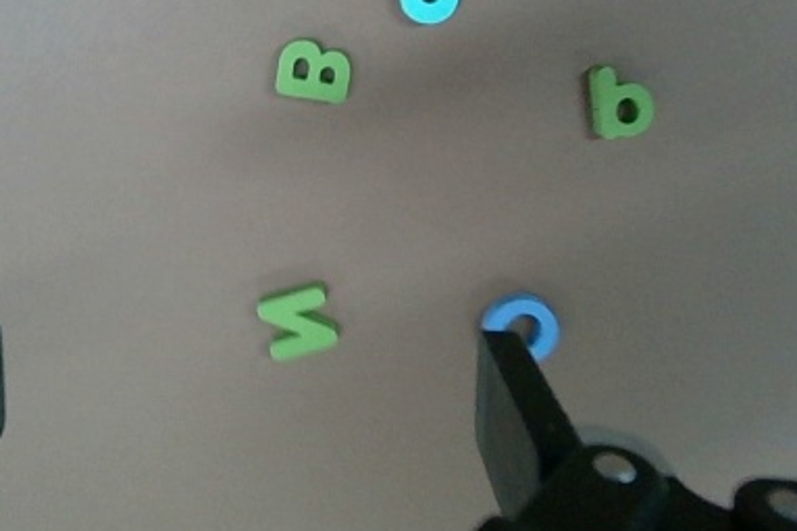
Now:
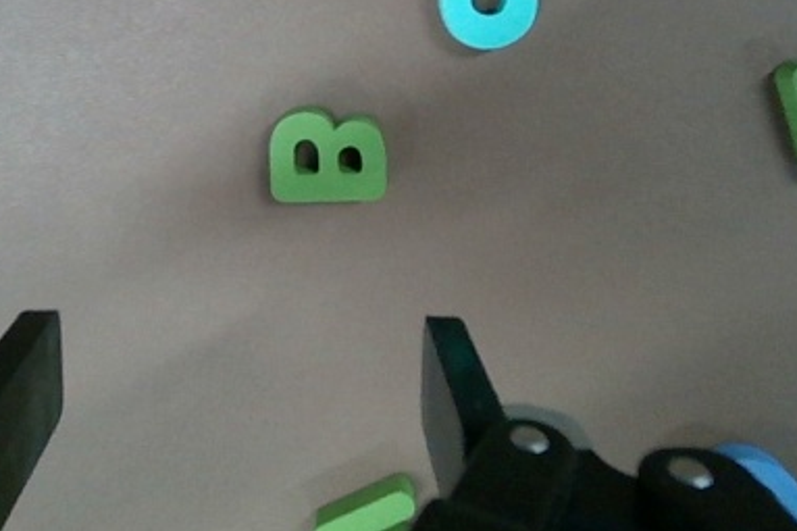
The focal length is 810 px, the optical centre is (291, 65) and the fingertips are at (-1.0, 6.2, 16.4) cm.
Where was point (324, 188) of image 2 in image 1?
[308, 89]
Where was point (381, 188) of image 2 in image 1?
[343, 96]
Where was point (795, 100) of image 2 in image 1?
[596, 89]
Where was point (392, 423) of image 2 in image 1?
[321, 247]
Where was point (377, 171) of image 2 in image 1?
[342, 85]
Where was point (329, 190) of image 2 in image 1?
[311, 92]
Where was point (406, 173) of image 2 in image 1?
[360, 90]
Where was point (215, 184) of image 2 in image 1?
[239, 75]
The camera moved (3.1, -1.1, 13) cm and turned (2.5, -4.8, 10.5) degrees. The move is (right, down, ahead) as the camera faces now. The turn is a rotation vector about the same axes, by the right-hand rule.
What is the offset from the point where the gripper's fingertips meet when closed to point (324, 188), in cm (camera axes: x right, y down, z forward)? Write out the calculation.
In image 1: (308, 89)
Lens distortion: small
With the camera's turn undone = (308, 89) rotated by (-2.5, 4.8, -10.5) degrees = (383, 115)
Parallax in y = 115 - 188 = -73 px
Pixels from centre = 115 - 65 = 50 px
Depth = (focal length × move down - pixels from centre × move ahead) / parallax = (810 × (-1.1) - 50 × 13) / (-73) = (-891 - 650) / (-73) = -1541 / (-73) = 21.1 cm
Right of the camera = (x - centre x) × depth / focal length = (324 - 291) × 21.1 / 810 = 0.9 cm
Down from the camera = (y - centre y) × depth / focal length = (188 - 65) × 21.1 / 810 = 3.2 cm
Offset = (right, down, depth) - fingertips = (0.9, 3.2, 21.1) - (-1.0, 6.2, 16.4) = (1.9, -3.0, 4.7) cm
Between the fingers? no
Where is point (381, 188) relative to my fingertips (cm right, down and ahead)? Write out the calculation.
In image 1: (343, 96)
Lens distortion: small
With the camera's turn undone = (343, 96) rotated by (-2.5, 4.8, -10.5) degrees = (420, 115)
Parallax in y = 115 - 188 = -73 px
Pixels from centre = 115 - 65 = 50 px
Depth = (focal length × move down - pixels from centre × move ahead) / parallax = (810 × (-1.1) - 50 × 13) / (-73) = (-891 - 650) / (-73) = -1541 / (-73) = 21.1 cm
Right of the camera = (x - centre x) × depth / focal length = (381 - 291) × 21.1 / 810 = 2.3 cm
Down from the camera = (y - centre y) × depth / focal length = (188 - 65) × 21.1 / 810 = 3.2 cm
Offset = (right, down, depth) - fingertips = (2.3, 3.2, 21.1) - (-1.0, 6.2, 16.4) = (3.3, -3.0, 4.7) cm
Between the fingers? no
